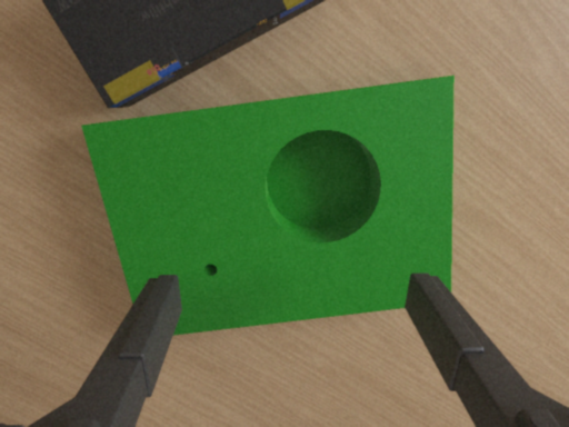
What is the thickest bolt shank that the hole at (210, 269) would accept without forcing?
0.6 centimeters.

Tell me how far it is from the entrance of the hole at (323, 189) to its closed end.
1.8 centimeters.

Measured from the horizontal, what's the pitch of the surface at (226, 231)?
0°.

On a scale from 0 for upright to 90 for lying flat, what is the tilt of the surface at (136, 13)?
90°.

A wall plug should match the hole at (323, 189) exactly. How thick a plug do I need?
5.0 centimeters.

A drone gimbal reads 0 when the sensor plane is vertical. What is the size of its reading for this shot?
73°.

